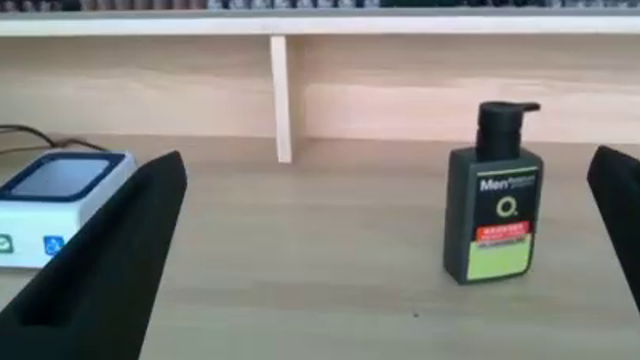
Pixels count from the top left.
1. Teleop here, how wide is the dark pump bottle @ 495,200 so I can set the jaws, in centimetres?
Around 6.5 cm across.
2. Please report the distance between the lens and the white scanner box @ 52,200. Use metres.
It's about 0.394 m away.
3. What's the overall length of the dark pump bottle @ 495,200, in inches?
5.0 in, roughly.
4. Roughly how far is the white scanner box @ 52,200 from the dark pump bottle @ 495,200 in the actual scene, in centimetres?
It comes to 32.8 cm.
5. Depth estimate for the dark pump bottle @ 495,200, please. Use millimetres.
I'd estimate 357 mm.
